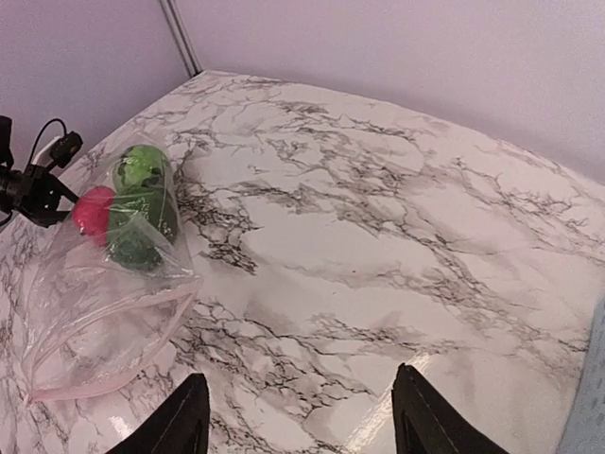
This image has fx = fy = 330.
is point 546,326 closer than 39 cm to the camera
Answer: yes
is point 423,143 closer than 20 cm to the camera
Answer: no
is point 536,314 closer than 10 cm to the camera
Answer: no
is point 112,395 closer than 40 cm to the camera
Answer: yes
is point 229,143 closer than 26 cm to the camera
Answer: no
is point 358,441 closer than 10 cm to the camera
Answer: no
